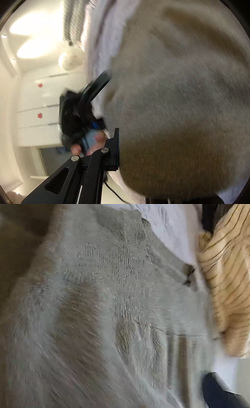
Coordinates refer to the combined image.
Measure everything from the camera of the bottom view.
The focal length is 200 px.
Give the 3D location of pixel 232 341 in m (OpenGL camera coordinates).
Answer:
(0.300, -0.096, -0.485)

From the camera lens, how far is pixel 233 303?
414mm

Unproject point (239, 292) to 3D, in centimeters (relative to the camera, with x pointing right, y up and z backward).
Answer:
(26.0, 3.3, -39.6)

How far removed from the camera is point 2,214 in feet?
0.36

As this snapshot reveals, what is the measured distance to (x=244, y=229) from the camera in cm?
38.0

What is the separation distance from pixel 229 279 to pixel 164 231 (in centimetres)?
18.9

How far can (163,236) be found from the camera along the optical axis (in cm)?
30.7

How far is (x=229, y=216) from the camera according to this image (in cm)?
38.2

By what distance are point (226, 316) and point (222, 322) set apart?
20 millimetres

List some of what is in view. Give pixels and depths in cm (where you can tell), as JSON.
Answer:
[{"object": "grey sweater", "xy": [87, 338]}, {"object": "striped garment", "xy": [241, 296], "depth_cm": 40.0}]

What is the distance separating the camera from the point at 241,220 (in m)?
0.38

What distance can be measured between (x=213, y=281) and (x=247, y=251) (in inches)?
4.60

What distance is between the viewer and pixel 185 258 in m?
0.37

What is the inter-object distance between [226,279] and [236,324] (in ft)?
0.46

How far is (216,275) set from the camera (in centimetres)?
38.7
